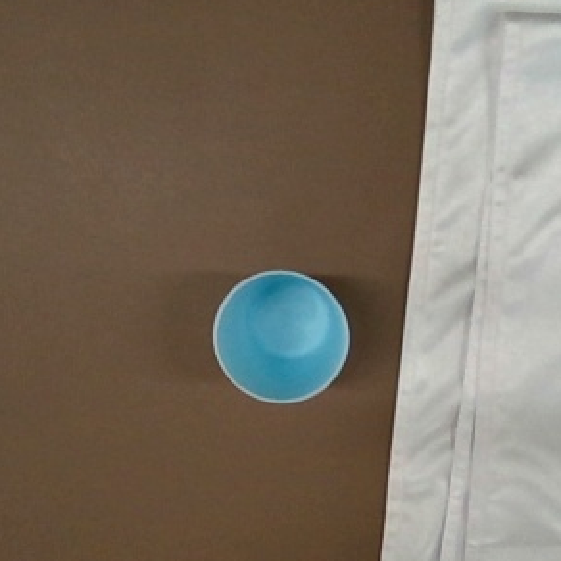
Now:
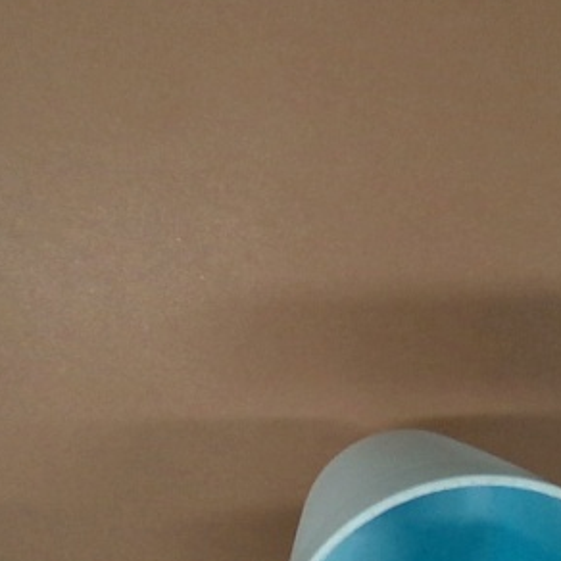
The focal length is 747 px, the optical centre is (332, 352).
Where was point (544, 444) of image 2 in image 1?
[364, 261]
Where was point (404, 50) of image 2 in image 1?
[301, 63]
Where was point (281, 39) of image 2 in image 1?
[241, 55]
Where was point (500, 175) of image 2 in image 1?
[346, 127]
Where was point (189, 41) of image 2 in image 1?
[196, 54]
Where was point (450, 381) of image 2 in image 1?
[319, 227]
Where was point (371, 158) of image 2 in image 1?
[284, 116]
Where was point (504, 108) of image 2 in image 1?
[349, 93]
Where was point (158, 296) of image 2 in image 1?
[179, 180]
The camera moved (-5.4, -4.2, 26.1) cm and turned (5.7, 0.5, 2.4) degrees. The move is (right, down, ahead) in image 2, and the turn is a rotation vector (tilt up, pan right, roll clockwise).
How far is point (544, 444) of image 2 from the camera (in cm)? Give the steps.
Match in image 1: (364, 261)
Lens distortion: small
Corrected for the turn = (364, 261) rotated by (-5.7, -0.5, -2.4) degrees = (355, 335)
Shift in x = 355 − 544 = -189 px
Pixels from centre = 355 − 332 = 23 px
Depth = (focal length × move right − pixels from centre × move ahead) ÷ shift = (747 × (-5.4) − 23 × 26.1) ÷ (-189) = (-4033.8 − 600.3) ÷ (-189) = -4634.1 ÷ (-189) = 24.5 cm
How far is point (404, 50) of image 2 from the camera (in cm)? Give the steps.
Match in image 1: (301, 63)
Lens distortion: small
Corrected for the turn = (301, 63) rotated by (-5.7, -0.5, -2.4) degrees = (285, 147)
Shift in x = 285 − 404 = -119 px
Pixels from centre = 285 − 332 = -47 px
Depth = (focal length × move right − pixels from centre × move ahead) ÷ shift = (747 × (-5.4) − (-47) × 26.1) ÷ (-119) = (-4033.8 − (-1226.7)) ÷ (-119) = -2807.1 ÷ (-119) = 23.6 cm
